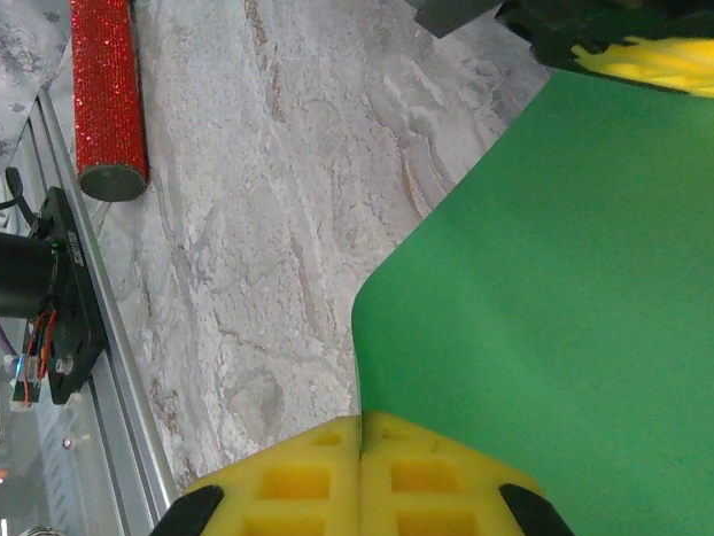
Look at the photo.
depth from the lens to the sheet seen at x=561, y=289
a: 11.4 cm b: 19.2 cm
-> a
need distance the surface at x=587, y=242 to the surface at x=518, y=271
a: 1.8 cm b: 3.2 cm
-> a
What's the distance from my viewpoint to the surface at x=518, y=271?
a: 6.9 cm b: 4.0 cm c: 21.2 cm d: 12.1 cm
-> d
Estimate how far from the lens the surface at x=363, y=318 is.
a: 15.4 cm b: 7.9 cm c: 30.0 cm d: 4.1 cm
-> a
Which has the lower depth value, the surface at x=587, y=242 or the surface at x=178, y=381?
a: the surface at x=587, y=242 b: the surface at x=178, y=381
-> a
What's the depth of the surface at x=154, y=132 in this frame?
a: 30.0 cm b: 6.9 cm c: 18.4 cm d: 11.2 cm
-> a
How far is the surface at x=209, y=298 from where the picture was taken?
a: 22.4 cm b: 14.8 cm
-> a
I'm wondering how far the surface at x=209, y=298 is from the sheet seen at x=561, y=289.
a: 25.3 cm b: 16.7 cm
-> b
